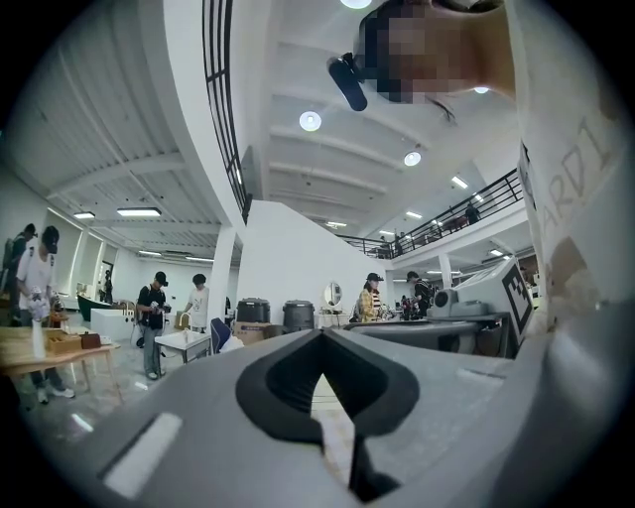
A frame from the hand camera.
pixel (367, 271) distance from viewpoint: 13.7 ft
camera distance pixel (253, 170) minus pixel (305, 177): -3.9 ft
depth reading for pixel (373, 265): 14.1 ft
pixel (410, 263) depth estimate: 17.4 ft
